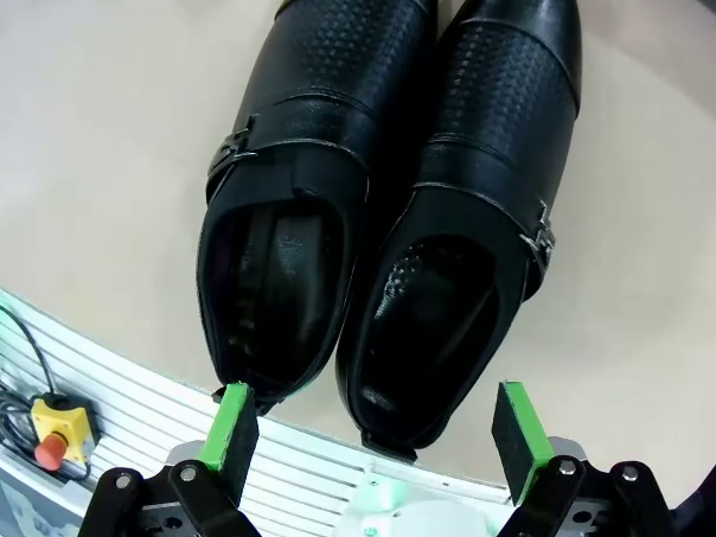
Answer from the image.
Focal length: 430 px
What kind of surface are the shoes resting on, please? A plain beige, tan-like surface
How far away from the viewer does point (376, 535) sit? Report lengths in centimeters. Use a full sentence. The depth of point (376, 535) is 44.9 cm.
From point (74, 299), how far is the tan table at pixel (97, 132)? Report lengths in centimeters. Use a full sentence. The distance of point (74, 299) from the tan table at pixel (97, 132) is about 12.9 cm.
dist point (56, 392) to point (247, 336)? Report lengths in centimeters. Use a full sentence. The distance separating point (56, 392) and point (247, 336) is roughly 51.0 cm.
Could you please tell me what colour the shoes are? The shoes are black.
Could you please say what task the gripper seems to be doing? The gripper seems to be reaching towards a pair of shoes, perhaps to pick up or arrange them.
